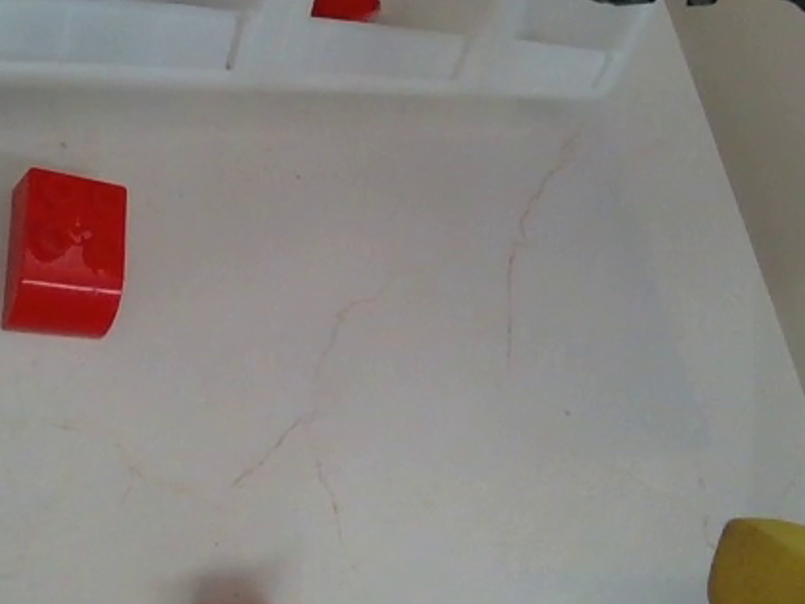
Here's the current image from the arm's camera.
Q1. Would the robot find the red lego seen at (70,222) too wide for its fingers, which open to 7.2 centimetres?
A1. No

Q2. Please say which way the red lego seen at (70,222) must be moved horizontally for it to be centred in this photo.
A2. Right

